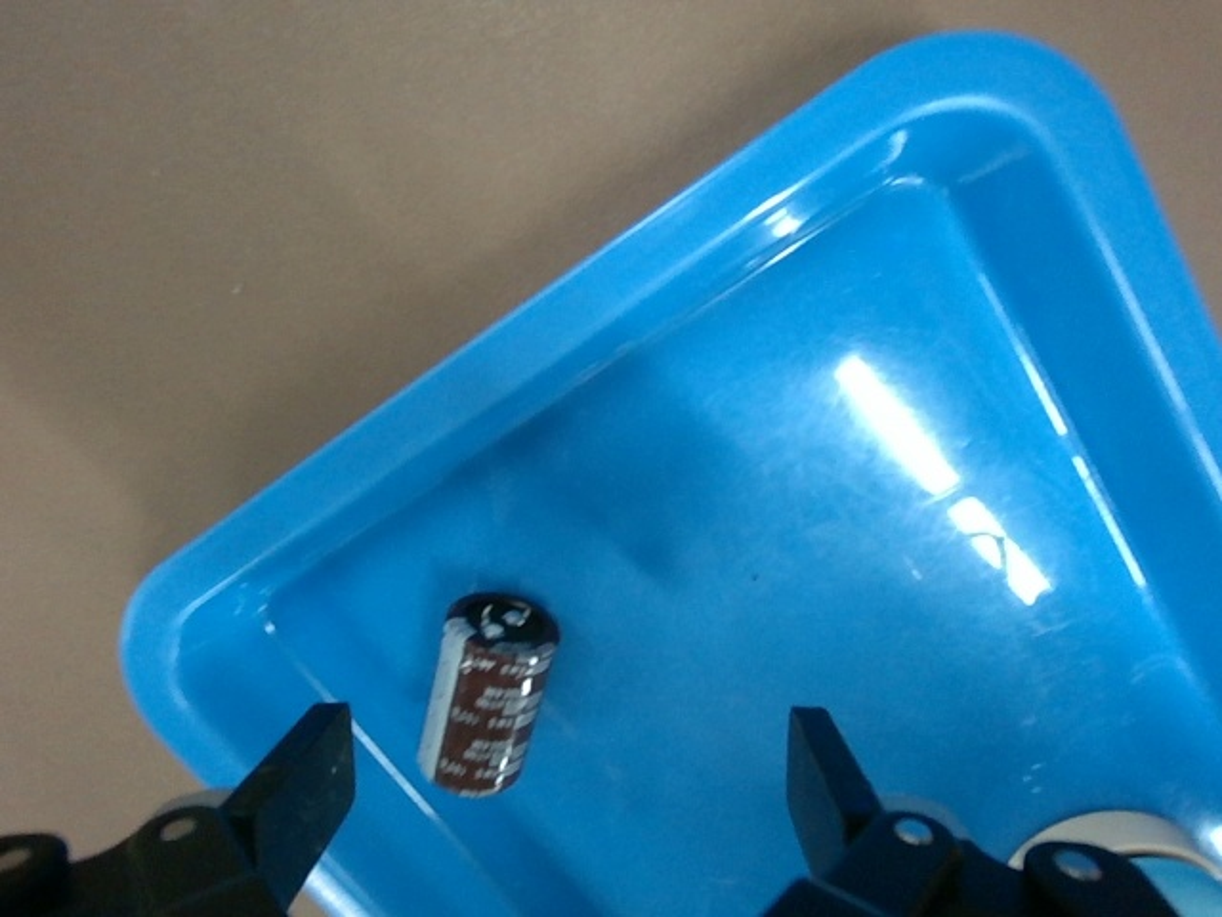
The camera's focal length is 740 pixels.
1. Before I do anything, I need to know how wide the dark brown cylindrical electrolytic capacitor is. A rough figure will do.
about 3cm
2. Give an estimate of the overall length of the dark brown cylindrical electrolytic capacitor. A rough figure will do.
about 5cm
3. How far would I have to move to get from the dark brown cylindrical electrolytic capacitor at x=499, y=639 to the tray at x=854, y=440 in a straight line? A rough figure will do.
about 10cm
